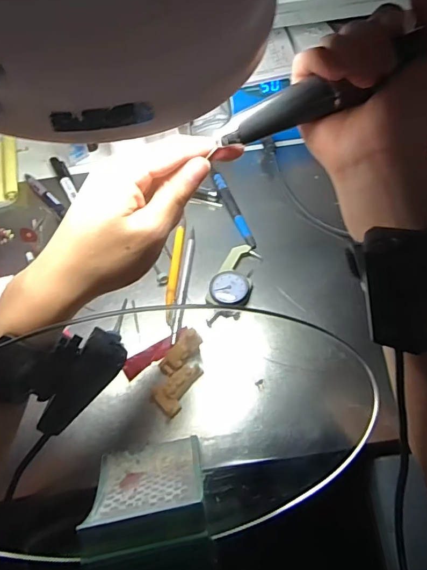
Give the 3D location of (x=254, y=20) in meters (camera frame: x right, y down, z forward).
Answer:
(0.021, -0.137, 0.211)

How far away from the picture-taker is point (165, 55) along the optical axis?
192 millimetres

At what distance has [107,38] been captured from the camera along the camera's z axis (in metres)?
0.18

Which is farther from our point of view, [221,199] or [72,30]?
[221,199]

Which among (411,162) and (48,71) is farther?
(411,162)

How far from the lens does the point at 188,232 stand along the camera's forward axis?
0.47m

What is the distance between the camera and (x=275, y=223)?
0.47 meters

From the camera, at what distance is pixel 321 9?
0.50 meters

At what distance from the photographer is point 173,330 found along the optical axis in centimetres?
40.2

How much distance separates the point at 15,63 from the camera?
16.2 centimetres

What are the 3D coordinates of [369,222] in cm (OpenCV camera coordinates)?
(9.5, -4.0, 26.3)

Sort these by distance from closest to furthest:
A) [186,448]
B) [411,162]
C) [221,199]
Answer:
[411,162], [186,448], [221,199]

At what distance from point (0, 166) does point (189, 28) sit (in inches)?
17.42

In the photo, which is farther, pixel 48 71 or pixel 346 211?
pixel 346 211

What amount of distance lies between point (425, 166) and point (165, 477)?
0.27 meters

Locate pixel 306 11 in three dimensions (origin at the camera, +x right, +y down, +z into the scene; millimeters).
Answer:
(114, -336, 499)

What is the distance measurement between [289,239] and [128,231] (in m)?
0.25

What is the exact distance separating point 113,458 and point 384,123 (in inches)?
11.86

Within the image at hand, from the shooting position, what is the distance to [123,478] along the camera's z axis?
0.33 meters

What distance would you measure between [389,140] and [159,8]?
14.3 cm

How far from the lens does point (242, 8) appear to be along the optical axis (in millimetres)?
210

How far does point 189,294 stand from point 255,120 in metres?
0.21

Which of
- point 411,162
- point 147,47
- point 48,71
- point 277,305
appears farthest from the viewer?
point 277,305
